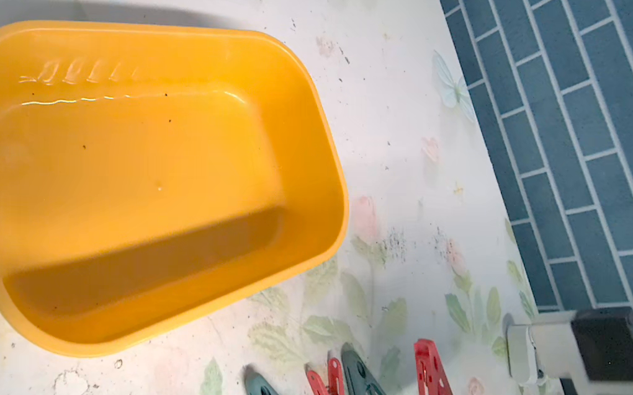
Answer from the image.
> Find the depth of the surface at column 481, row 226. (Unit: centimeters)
Somewhere near 62.0 cm.
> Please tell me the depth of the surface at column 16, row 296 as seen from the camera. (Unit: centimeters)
It's roughly 21.0 cm from the lens.
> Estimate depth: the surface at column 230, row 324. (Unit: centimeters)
Maybe 30.9 cm.
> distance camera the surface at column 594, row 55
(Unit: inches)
It's 24.9 in away.
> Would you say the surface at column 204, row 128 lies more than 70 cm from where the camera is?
no
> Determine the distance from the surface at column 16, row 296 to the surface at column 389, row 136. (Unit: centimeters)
Best guess: 41.0 cm.
